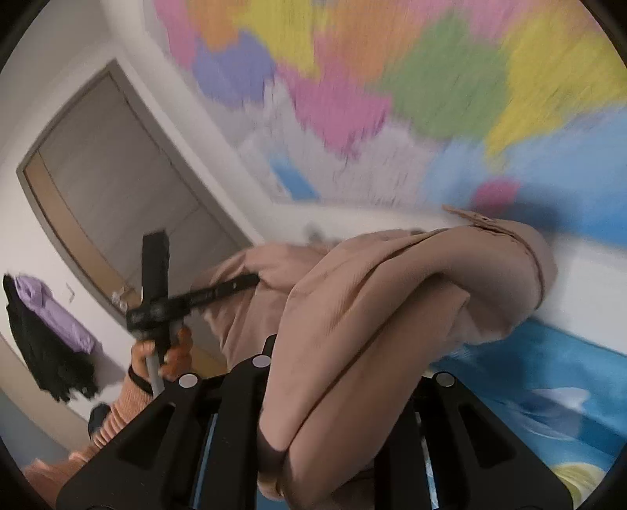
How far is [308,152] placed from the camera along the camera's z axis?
12.17 inches

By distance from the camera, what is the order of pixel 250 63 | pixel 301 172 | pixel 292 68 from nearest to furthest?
pixel 292 68, pixel 250 63, pixel 301 172

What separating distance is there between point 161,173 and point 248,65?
984 mm

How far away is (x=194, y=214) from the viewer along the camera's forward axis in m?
1.086

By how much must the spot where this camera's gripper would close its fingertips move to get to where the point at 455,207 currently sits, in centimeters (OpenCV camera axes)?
(12.0, -7.6, 4.7)

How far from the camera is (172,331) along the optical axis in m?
0.232

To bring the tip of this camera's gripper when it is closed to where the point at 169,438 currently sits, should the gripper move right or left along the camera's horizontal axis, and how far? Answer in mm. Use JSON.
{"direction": "left", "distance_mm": 38}

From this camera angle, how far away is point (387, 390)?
56mm

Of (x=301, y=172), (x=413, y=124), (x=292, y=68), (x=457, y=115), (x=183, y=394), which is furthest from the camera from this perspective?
(x=301, y=172)

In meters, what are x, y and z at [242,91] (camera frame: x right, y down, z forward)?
(-0.107, -0.252, 0.303)

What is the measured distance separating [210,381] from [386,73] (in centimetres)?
20.5

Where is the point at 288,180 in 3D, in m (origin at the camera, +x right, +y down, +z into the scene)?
(-0.044, -0.139, 0.439)

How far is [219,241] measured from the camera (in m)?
1.163

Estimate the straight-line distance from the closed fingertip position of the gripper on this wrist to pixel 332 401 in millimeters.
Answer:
73

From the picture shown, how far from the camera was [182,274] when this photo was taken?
3.599 feet

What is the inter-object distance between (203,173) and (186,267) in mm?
469

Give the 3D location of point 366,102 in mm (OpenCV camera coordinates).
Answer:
(45, -127, 171)

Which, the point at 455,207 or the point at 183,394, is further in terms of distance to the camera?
the point at 455,207

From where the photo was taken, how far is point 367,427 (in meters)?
0.051

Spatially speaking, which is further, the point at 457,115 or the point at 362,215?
the point at 362,215

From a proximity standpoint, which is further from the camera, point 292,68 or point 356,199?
point 356,199

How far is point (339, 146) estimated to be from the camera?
249mm

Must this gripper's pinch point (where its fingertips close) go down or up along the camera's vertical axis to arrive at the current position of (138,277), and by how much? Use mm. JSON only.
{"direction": "down", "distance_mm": 78}

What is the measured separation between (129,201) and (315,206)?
1.033 metres

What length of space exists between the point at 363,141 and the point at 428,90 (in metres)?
0.096

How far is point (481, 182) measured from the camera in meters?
0.140

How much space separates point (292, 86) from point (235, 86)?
0.152 meters
